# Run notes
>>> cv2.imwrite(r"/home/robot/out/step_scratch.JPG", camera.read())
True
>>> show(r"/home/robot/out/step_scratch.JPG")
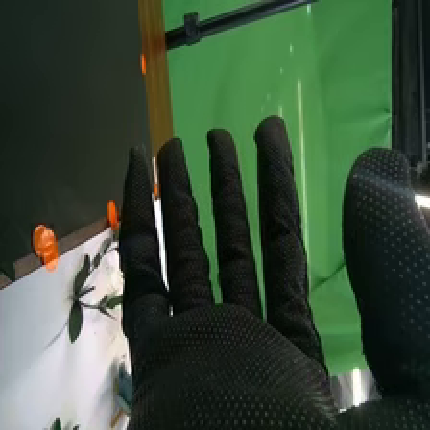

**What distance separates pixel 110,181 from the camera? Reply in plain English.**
The range from the camera to pixel 110,181 is 23.6 cm.

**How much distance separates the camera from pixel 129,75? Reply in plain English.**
The distance between the lens and pixel 129,75 is 29.4 cm.

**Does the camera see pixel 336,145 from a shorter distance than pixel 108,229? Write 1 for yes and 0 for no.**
0

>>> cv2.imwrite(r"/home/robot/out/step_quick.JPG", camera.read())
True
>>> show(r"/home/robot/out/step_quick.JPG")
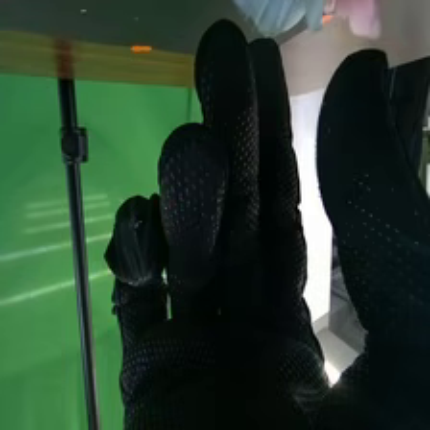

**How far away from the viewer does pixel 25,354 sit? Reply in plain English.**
From where the picture was taken, pixel 25,354 is about 97.3 cm away.

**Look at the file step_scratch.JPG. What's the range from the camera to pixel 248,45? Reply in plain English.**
The distance between the lens and pixel 248,45 is 119.1 cm.

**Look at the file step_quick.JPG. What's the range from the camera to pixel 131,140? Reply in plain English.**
Along the camera's viewing axis, pixel 131,140 is 110.1 cm out.

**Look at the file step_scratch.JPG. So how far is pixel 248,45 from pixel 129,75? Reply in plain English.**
The distance from pixel 248,45 to pixel 129,75 is 103.2 cm.

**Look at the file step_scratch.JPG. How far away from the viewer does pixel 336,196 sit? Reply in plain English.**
The estimated depth of pixel 336,196 from the camera is 124.1 cm.

